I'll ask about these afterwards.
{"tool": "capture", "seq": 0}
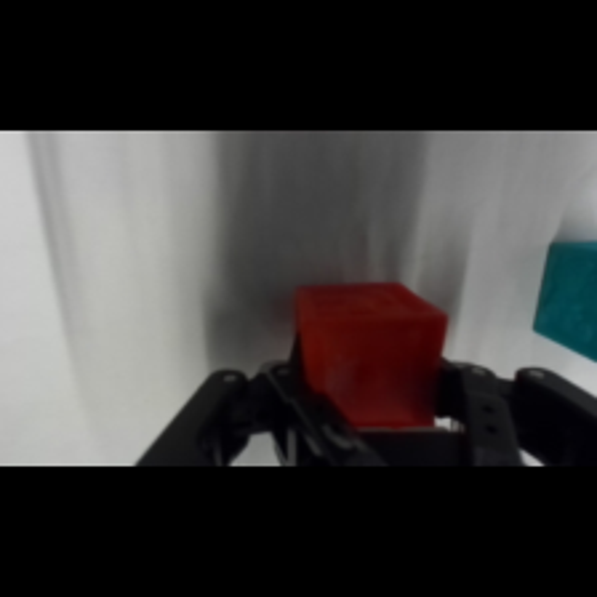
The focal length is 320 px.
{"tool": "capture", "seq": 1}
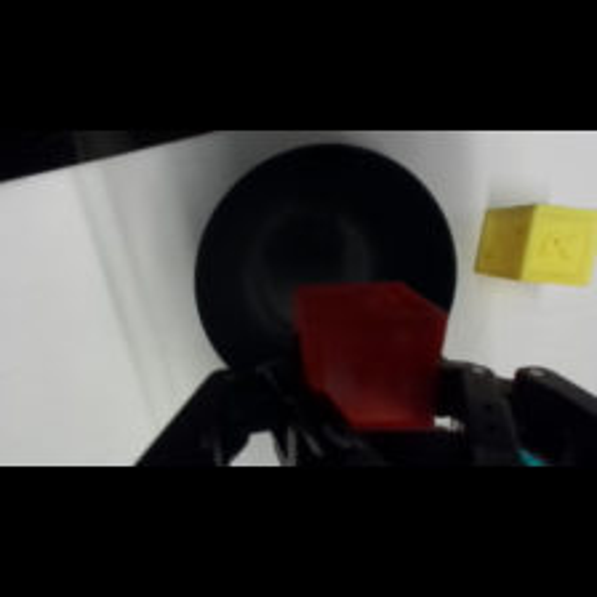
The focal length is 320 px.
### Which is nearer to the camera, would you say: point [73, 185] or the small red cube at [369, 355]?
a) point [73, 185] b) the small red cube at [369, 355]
b) the small red cube at [369, 355]

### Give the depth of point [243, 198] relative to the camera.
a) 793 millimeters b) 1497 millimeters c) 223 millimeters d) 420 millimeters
c) 223 millimeters

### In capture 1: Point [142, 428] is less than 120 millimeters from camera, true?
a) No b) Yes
a) No

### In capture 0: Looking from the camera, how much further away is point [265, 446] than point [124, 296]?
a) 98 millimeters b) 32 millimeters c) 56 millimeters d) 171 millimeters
b) 32 millimeters

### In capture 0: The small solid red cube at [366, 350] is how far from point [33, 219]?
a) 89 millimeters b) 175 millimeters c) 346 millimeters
b) 175 millimeters

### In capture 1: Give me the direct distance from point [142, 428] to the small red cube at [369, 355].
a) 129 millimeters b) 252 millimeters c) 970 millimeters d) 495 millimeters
b) 252 millimeters

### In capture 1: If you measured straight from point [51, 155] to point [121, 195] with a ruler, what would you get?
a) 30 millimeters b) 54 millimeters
b) 54 millimeters

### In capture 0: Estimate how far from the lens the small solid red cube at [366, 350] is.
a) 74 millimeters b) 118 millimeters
b) 118 millimeters

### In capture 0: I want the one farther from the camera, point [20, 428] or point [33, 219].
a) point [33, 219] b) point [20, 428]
b) point [20, 428]

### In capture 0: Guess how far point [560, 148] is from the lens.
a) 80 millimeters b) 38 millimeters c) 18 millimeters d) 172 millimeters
d) 172 millimeters

